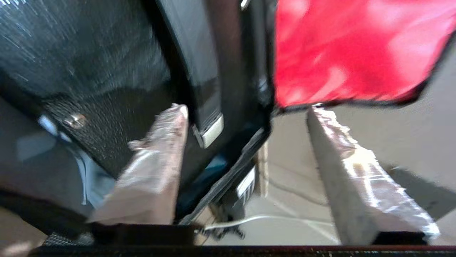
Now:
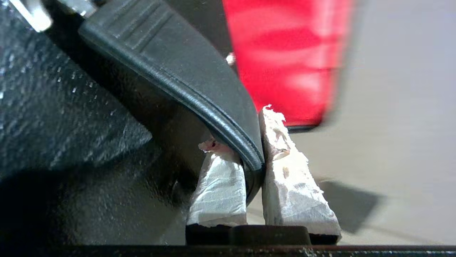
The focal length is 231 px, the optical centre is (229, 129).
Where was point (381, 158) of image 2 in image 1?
out of view
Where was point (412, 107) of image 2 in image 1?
out of view
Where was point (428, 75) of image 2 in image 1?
out of view
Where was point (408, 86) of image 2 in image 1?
out of view
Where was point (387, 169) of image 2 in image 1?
out of view
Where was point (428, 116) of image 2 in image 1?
out of view
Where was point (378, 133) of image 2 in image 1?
out of view
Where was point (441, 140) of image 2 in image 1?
out of view
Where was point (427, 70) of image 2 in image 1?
out of view
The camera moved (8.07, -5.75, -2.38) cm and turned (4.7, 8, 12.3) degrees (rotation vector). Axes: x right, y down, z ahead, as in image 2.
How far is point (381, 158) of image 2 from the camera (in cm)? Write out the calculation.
In image 1: out of view, so can't triangulate
Estimated depth ≈ 32.2 cm
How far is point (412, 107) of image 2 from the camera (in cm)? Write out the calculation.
In image 1: out of view, so can't triangulate
Estimated depth ≈ 25.2 cm
